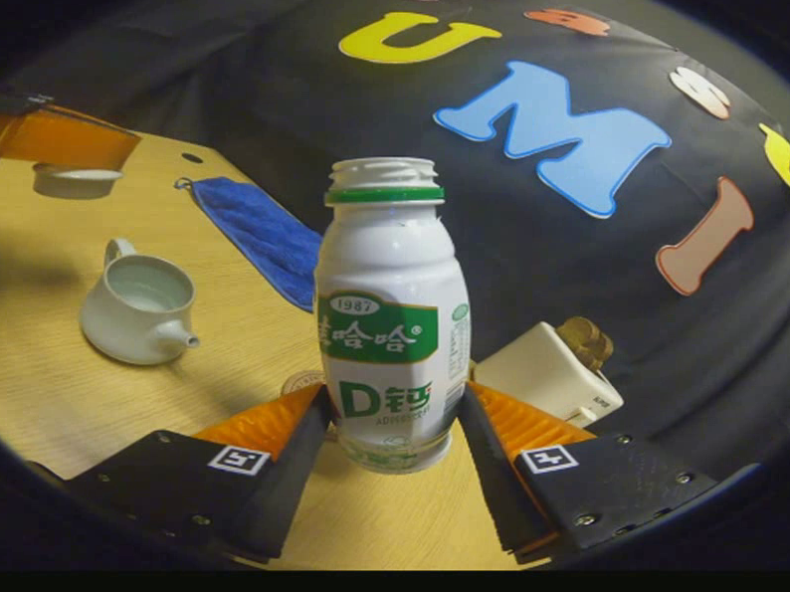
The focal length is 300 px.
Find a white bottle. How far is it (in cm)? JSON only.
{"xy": [393, 304], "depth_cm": 9.4}
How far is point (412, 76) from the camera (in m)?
0.425
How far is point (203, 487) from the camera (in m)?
0.049
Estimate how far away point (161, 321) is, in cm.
14.4
